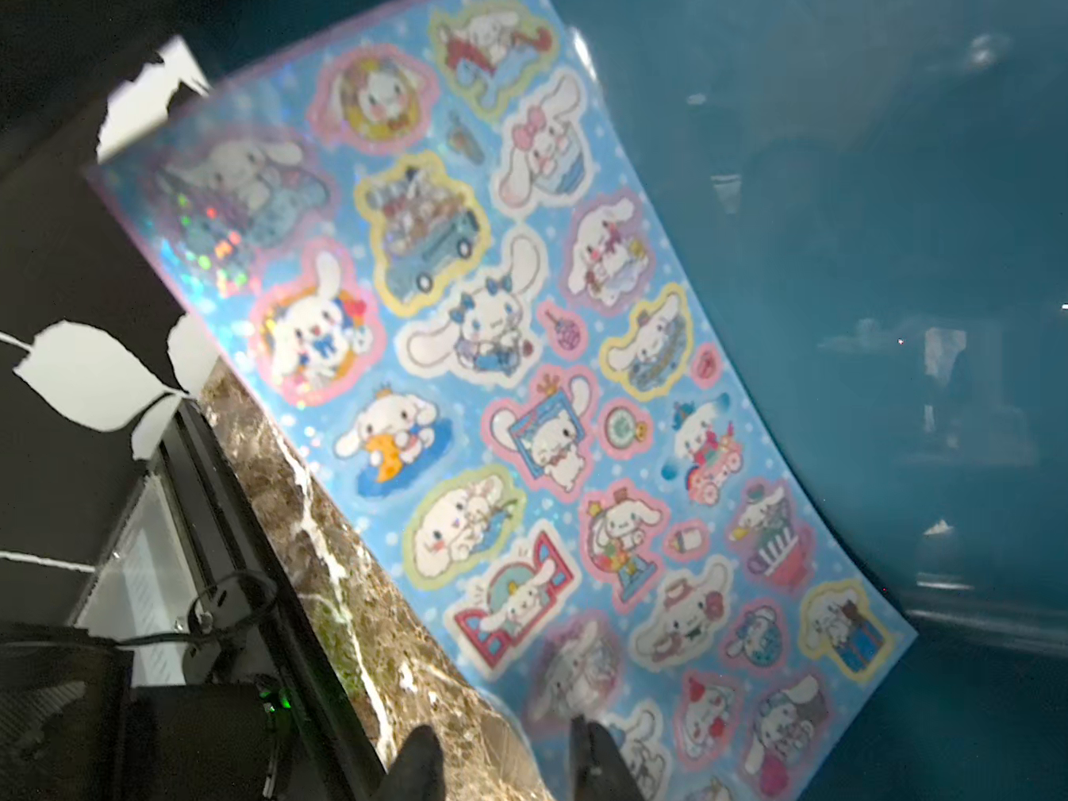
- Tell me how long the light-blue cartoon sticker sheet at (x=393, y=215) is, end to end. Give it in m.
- 0.175 m
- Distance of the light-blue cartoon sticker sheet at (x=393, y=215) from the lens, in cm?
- 9.2 cm
